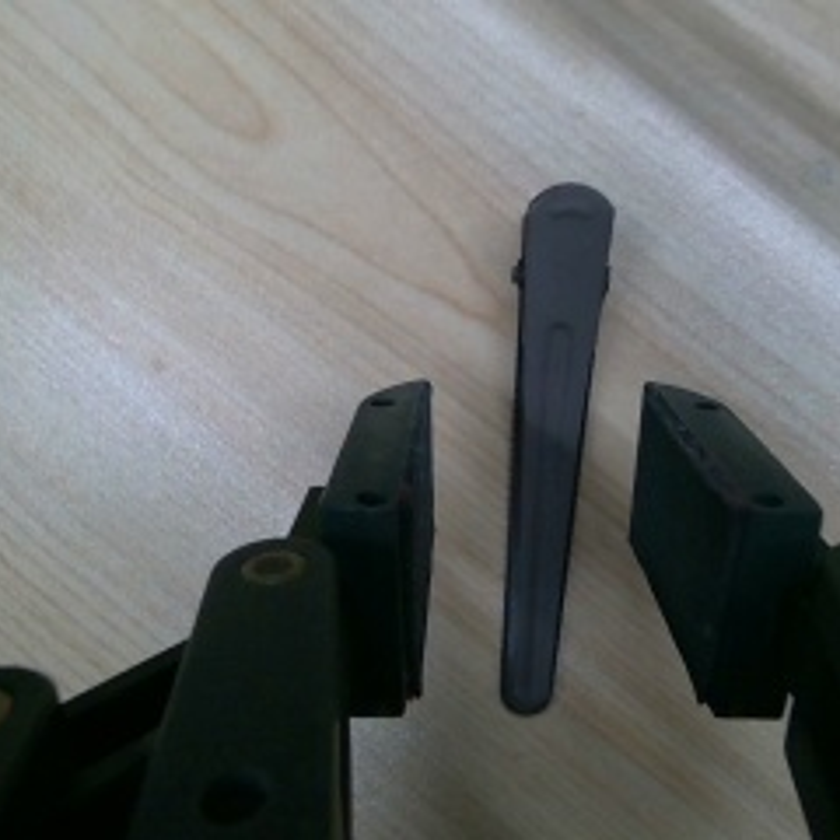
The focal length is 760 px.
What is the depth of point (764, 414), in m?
0.117
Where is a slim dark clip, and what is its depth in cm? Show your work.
Position in the image: (561, 271)
Endpoints: (520, 712), (570, 186)
Apparent size = √((570 − 520)² + (712 − 186)²) = 528 px
True size ≈ 7.9 cm
Depth = focal length × true size / apparent size = 760 × 7.9 / 528 = 11.4 cm
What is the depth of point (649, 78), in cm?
11.8
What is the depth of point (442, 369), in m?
0.120
